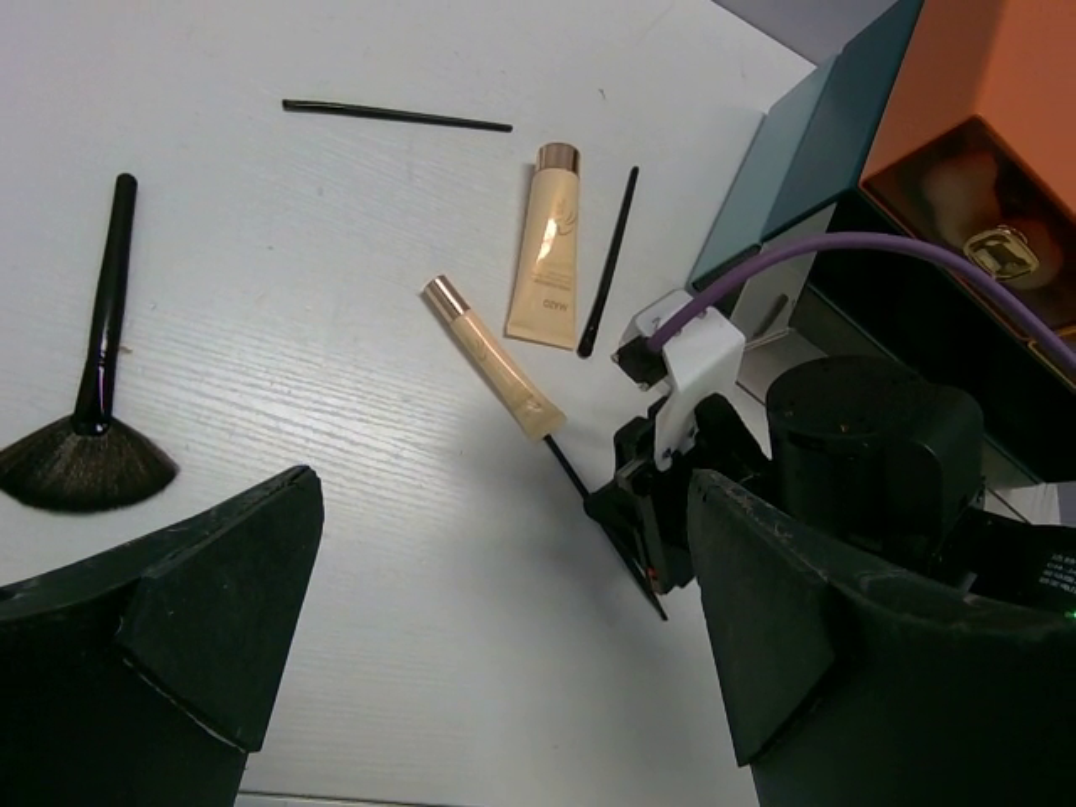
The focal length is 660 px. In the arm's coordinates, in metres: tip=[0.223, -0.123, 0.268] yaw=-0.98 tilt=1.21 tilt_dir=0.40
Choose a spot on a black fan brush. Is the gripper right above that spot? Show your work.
Black fan brush: pixel (84, 421)
Spot straight below the gripper: (313, 553)
Error right in the picture ~ -0.122 m
Error up in the picture ~ 0.061 m
Picture right, in the arm's axes = (cos(yaw), sin(yaw)) = (cos(-0.98), sin(-0.98)) = (0.557, -0.830)
Picture up, in the arm's axes = (-sin(yaw), cos(yaw)) = (0.830, 0.557)
Move = error right * picture right + error up * picture up = -0.122 * (0.557, -0.830) + 0.061 * (0.830, 0.557) = (-0.017, 0.135) m
Target = tip + move = (0.223, -0.123) + (-0.017, 0.135) = (0.206, 0.012) m
Length of the move = sqrt((-0.017)**2 + 0.135**2) = 0.136 m
Lined up (within 0.02 m)? 0.136 >= 0.02, so no
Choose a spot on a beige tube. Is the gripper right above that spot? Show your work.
Beige tube: pixel (547, 244)
Spot straight below the gripper: (313, 553)
Error right in the picture ~ 0.133 m
Error up in the picture ~ 0.214 m
Picture right, in the arm's axes = (cos(yaw), sin(yaw)) = (cos(-0.98), sin(-0.98)) = (0.557, -0.830)
Picture up, in the arm's axes = (-sin(yaw), cos(yaw)) = (0.830, 0.557)
Move = error right * picture right + error up * picture up = 0.133 * (0.557, -0.830) + 0.214 * (0.830, 0.557) = (0.252, 0.009) m
Target = tip + move = (0.223, -0.123) + (0.252, 0.009) = (0.475, -0.114) m
Length of the move = sqrt(0.252**2 + 0.009**2) = 0.252 m
Lined up (within 0.02 m)? 0.252 >= 0.02, so no
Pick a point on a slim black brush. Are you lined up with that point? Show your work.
Slim black brush: pixel (611, 263)
Spot straight below the gripper: (313, 553)
Error right in the picture ~ 0.196 m
Error up in the picture ~ 0.224 m
Picture right, in the arm's axes = (cos(yaw), sin(yaw)) = (cos(-0.98), sin(-0.98)) = (0.557, -0.830)
Picture up, in the arm's axes = (-sin(yaw), cos(yaw)) = (0.830, 0.557)
Move = error right * picture right + error up * picture up = 0.196 * (0.557, -0.830) + 0.224 * (0.830, 0.557) = (0.295, -0.038) m
Target = tip + move = (0.223, -0.123) + (0.295, -0.038) = (0.518, -0.161) m
Length of the move = sqrt(0.295**2 + (-0.038)**2) = 0.297 m
Lined up (within 0.02 m)? 0.297 >= 0.02, so no
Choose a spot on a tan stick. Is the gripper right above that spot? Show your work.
Tan stick: pixel (493, 357)
Spot straight below the gripper: (313, 553)
Error right in the picture ~ 0.099 m
Error up in the picture ~ 0.128 m
Picture right, in the arm's axes = (cos(yaw), sin(yaw)) = (cos(-0.98), sin(-0.98)) = (0.557, -0.830)
Picture up, in the arm's axes = (-sin(yaw), cos(yaw)) = (0.830, 0.557)
Move = error right * picture right + error up * picture up = 0.099 * (0.557, -0.830) + 0.128 * (0.830, 0.557) = (0.161, -0.011) m
Target = tip + move = (0.223, -0.123) + (0.161, -0.011) = (0.384, -0.134) m
Length of the move = sqrt(0.161**2 + (-0.011)**2) = 0.161 m
Lined up (within 0.02 m)? 0.161 >= 0.02, so no
